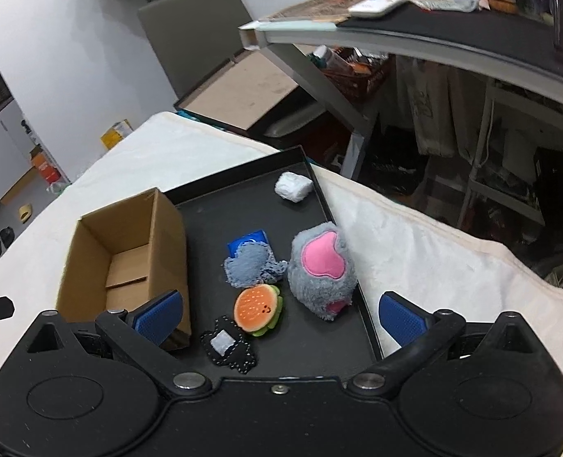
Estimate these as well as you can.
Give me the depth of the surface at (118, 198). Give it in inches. 22.3 in
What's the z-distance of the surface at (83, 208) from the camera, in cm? 58.9 cm
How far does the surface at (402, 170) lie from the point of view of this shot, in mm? 673 mm
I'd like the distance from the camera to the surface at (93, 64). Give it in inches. 46.8 in
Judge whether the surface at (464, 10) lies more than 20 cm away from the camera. yes
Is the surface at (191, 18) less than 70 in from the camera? yes
